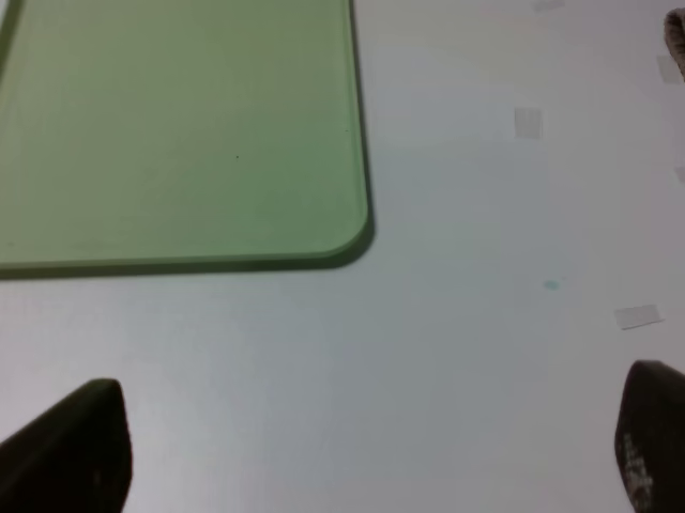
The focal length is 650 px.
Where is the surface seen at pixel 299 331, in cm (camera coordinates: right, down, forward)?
(-2.5, 4.7, 38.6)

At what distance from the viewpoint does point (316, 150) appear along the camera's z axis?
1.497ft

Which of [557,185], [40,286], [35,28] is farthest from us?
[35,28]

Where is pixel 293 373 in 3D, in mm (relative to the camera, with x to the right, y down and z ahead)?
(-27, 69, 372)

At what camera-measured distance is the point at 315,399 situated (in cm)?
36.4

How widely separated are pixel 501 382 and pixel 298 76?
0.886ft

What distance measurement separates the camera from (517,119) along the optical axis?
1.580 feet

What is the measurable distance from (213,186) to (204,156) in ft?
0.088

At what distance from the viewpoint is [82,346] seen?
377 millimetres

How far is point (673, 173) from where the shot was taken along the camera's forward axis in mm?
459

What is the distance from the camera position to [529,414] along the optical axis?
1.192ft

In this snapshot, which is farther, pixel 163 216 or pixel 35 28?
pixel 35 28

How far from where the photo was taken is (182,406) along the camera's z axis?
1.181ft

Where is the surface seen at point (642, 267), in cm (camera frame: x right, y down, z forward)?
(19.1, 0.9, 41.7)

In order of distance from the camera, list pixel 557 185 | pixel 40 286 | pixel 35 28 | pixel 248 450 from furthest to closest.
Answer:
pixel 35 28 > pixel 557 185 > pixel 40 286 > pixel 248 450

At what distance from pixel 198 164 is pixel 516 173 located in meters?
0.220

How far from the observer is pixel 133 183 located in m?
0.437

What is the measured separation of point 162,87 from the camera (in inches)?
19.05

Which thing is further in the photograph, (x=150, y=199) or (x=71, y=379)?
(x=150, y=199)

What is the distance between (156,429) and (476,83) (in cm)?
33.6

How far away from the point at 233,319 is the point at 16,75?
264mm

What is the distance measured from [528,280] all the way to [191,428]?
22.0 cm

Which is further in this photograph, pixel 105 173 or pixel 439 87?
pixel 439 87
